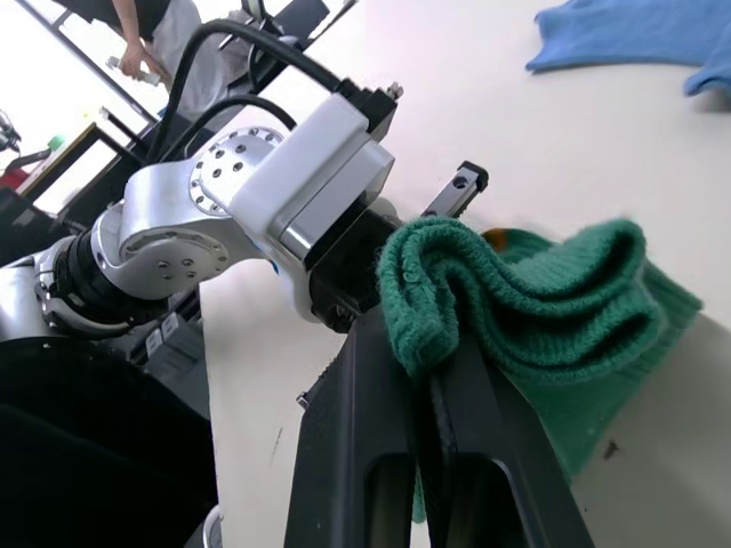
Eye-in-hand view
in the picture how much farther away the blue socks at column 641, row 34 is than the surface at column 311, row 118 11.2 cm
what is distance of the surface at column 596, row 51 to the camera 25.9 cm
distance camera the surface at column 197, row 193 22.7 cm
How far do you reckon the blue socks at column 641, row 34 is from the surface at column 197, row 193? 25.9 cm
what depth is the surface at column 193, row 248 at 23.7 cm
